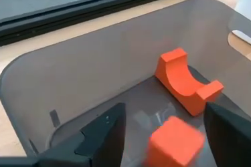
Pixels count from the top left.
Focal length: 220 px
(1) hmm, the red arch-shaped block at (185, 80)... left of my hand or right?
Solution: Right.
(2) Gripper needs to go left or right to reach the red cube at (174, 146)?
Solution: Right.
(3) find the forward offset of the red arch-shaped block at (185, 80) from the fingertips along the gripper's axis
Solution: 10.5 cm.
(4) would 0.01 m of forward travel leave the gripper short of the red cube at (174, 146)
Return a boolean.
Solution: True
